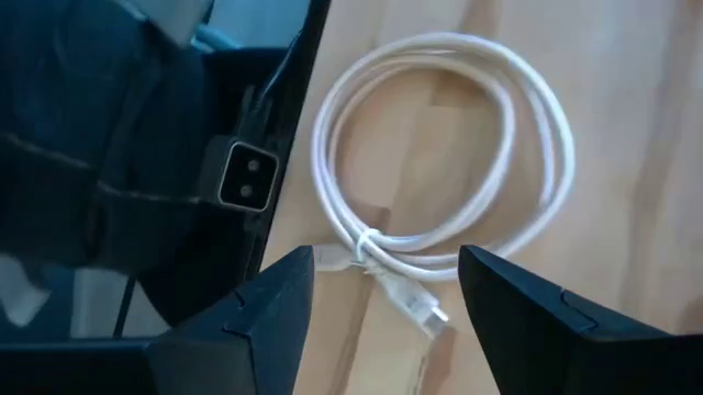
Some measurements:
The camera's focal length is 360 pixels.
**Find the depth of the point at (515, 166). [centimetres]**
In this image, the depth of the point at (515, 166) is roughly 19.7 centimetres.

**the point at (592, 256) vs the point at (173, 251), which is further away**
Out of the point at (592, 256) and the point at (173, 251), the one further from the camera is the point at (173, 251).

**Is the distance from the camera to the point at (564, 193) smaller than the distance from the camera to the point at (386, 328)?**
yes

